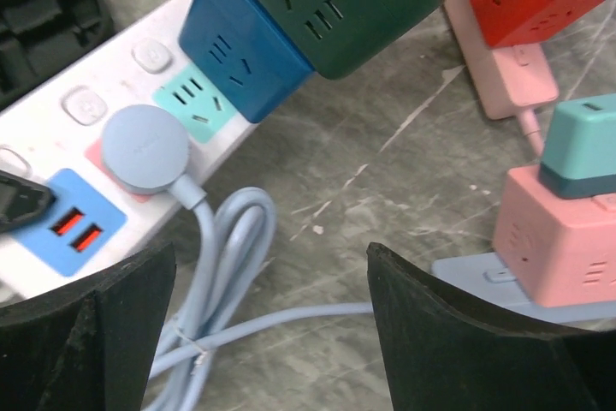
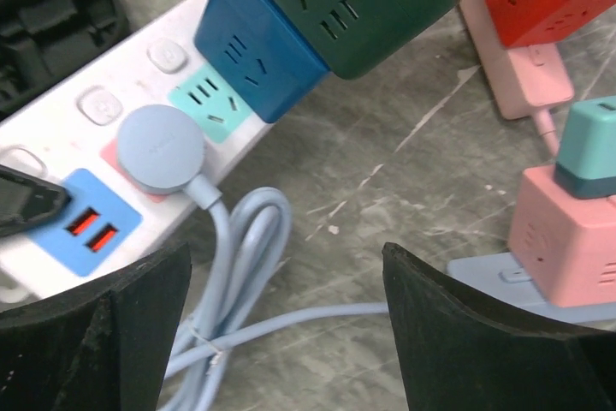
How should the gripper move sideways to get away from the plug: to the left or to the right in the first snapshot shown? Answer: Left
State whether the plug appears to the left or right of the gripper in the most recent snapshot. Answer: Right
